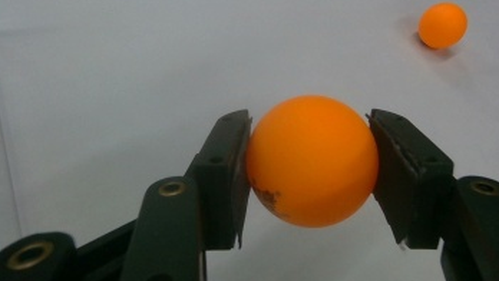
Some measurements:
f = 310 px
required jaw opening for the orange ball seen at (311, 156) (centimetres) ... 3.6
the orange ball seen at (311, 156) depth (from camera) (centimetres) ... 7.6
